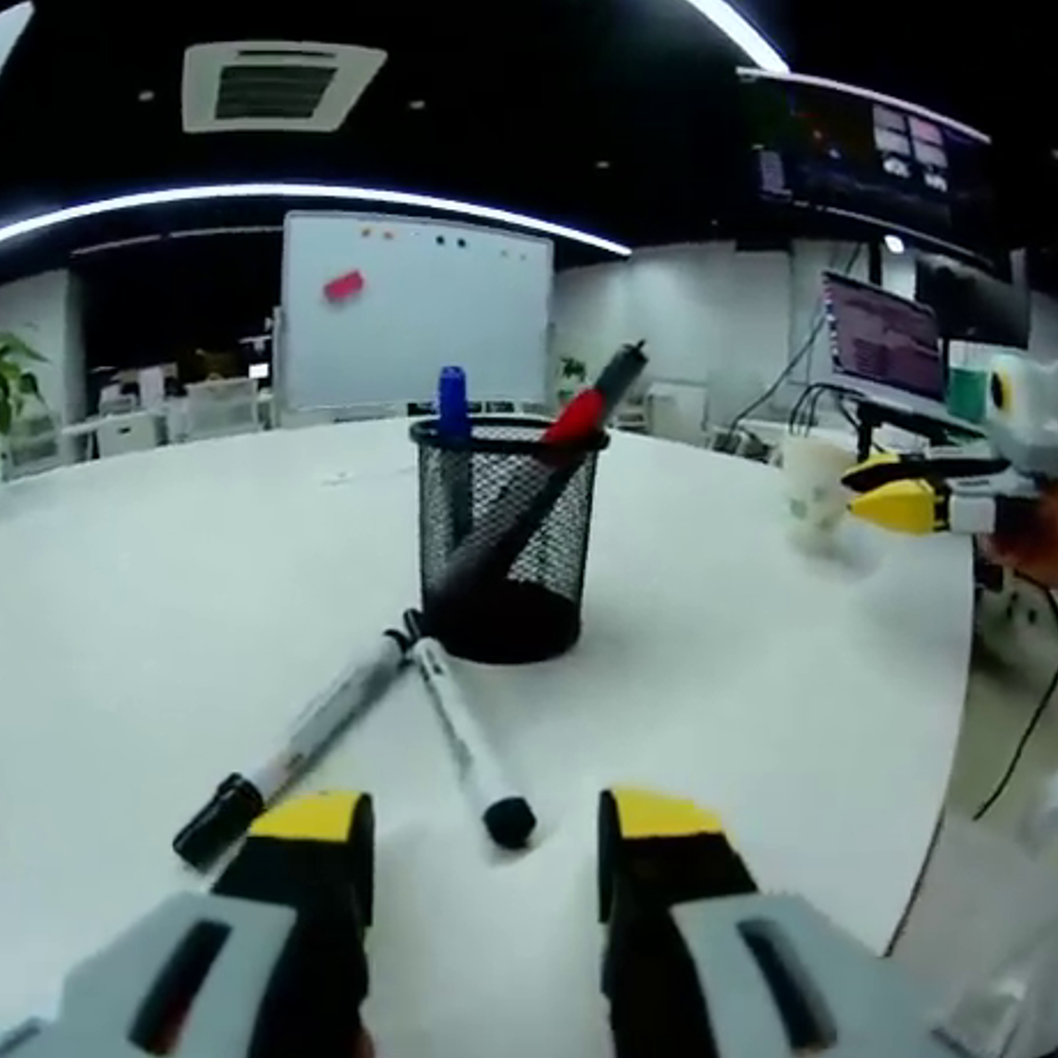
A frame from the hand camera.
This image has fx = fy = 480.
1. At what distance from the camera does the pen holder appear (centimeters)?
18 centimetres
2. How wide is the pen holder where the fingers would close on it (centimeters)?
7 centimetres
